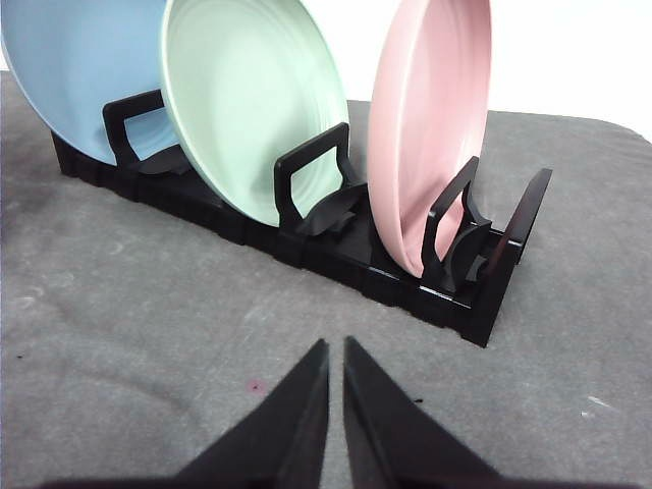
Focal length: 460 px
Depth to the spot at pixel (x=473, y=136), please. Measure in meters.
about 0.378 meters

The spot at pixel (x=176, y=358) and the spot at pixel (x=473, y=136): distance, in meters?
about 0.279 meters

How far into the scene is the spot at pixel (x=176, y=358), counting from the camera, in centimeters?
about 26.2 centimeters

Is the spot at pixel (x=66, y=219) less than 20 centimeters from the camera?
no

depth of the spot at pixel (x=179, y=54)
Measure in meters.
about 0.293 meters

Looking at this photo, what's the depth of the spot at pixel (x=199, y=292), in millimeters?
about 310 millimeters

